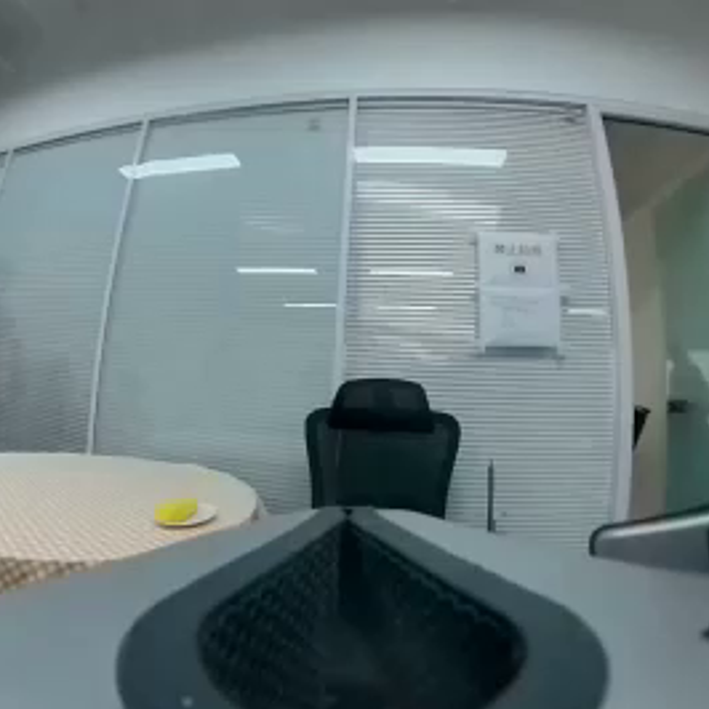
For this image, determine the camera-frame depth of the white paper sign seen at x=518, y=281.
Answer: 57.8 inches
